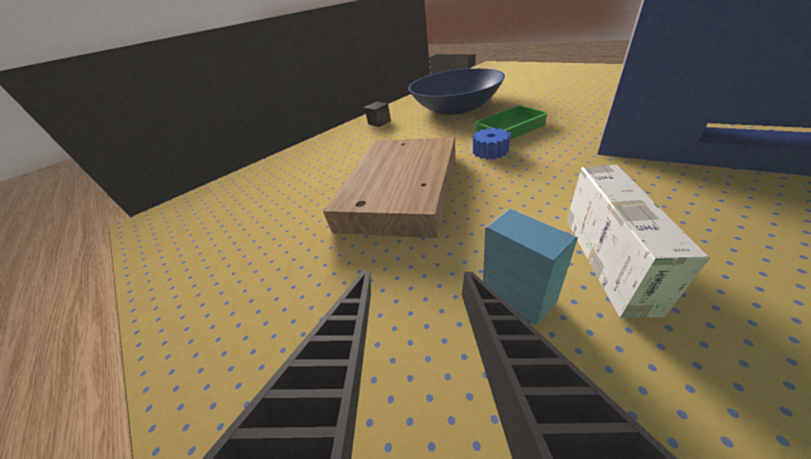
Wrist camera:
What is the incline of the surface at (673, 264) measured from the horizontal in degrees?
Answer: 89°
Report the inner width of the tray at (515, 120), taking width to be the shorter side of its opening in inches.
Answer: 2.1 inches
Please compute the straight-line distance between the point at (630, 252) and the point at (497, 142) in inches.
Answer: 8.9 inches
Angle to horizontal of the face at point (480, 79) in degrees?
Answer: 54°
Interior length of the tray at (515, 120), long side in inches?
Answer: 3.4 inches
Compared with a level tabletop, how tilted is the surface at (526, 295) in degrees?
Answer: 90°
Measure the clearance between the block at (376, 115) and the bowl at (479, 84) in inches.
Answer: 1.7 inches
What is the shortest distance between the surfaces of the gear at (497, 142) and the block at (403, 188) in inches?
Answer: 0.9 inches
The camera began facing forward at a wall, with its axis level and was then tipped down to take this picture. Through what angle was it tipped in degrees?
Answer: 40°
